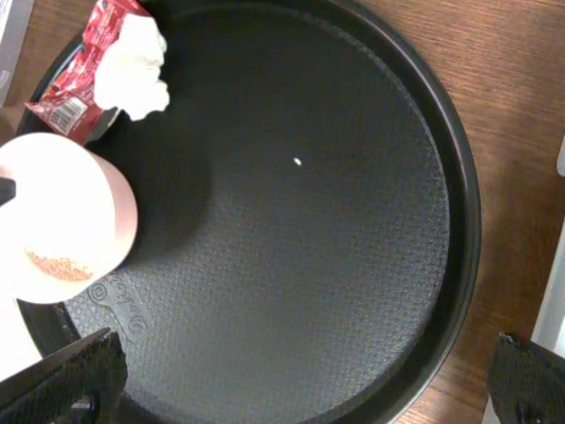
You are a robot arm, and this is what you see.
the white tissue scrap at (129, 89) real width ... 1.8 inches
length estimate for the white tissue scrap at (129, 89) ... 2.9 inches
the white tissue scrap at (129, 89) depth from viewpoint ... 11.2 inches
the white tissue scrap at (129, 89)–the round tray at (283, 298) distance ... 7.4 inches
